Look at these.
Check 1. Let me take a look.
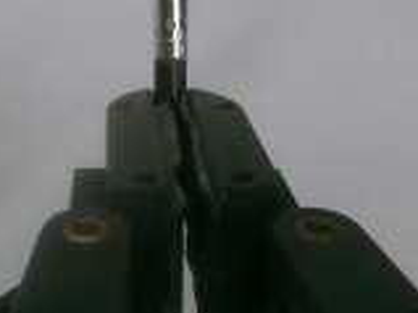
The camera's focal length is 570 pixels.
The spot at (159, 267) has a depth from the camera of 8.0 cm.
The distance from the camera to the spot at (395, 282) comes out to 6.8 cm.
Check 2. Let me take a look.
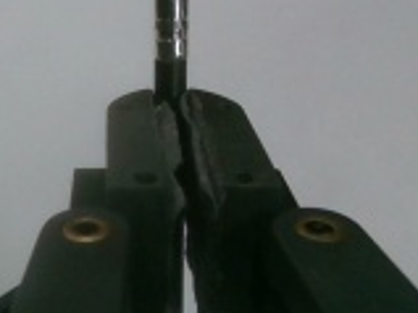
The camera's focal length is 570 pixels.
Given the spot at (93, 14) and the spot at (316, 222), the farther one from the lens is the spot at (93, 14).
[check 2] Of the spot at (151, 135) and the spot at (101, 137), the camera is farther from the spot at (101, 137).
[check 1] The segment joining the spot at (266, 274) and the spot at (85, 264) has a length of 2.7 cm.
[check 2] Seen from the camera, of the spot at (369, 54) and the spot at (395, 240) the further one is the spot at (369, 54).
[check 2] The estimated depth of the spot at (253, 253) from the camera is 8.3 cm.
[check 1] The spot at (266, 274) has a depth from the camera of 8.0 cm.
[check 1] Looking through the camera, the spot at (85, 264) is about 6.5 cm away.
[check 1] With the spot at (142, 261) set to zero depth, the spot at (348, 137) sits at 14.5 cm.
